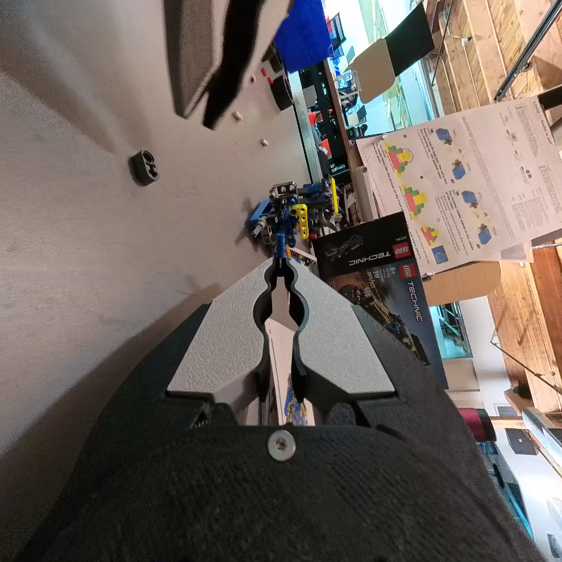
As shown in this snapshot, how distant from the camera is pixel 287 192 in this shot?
0.216m

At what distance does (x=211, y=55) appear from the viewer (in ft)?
0.308

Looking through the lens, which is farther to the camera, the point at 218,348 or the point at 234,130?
the point at 234,130

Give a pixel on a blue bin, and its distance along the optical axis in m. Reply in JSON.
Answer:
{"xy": [304, 33], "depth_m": 0.459}

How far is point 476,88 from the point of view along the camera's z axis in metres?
4.839

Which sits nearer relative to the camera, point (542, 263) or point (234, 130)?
point (234, 130)

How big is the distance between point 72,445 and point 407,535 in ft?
0.312

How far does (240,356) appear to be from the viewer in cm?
7.3

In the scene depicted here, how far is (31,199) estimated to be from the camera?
80mm

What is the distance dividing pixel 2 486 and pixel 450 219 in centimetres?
57.1

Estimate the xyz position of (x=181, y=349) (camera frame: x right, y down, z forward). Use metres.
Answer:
(-0.032, 0.022, 0.075)

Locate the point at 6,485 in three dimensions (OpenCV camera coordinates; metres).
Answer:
(-0.072, 0.054, 0.062)

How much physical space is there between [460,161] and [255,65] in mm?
509

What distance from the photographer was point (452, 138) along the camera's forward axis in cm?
45.7

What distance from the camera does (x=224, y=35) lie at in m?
0.108

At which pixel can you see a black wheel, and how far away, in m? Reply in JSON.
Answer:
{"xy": [281, 91], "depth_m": 0.380}

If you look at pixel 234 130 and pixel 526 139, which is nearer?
pixel 234 130

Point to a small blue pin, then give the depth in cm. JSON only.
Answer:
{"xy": [281, 244], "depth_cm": 12.9}

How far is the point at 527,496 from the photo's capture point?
467.3 centimetres

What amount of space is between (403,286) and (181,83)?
332 millimetres
